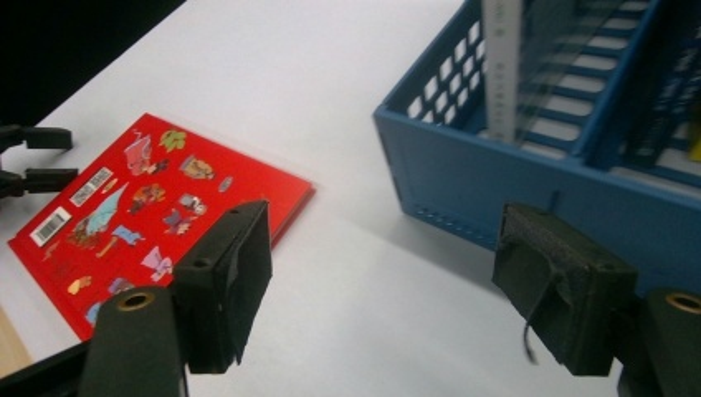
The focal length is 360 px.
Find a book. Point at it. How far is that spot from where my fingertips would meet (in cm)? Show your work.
Where the fingertips would meet: pixel (378, 219), depth ≈ 11.2 cm
Book: pixel (156, 205), depth ≈ 29.8 cm
Forward = object depth − fingertip depth = 29.8 − 11.2 = 18.6 cm
Right of the fingertips ≈ -17.0 cm
Down from the fingertips ≈ 0.0 cm
Distance = √(forward² + right² + down²) = √(18.6² + (-17.0)² + 0.0²) = 25.2 cm
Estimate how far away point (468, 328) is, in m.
0.188
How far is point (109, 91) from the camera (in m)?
0.460
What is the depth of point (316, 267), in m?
0.234
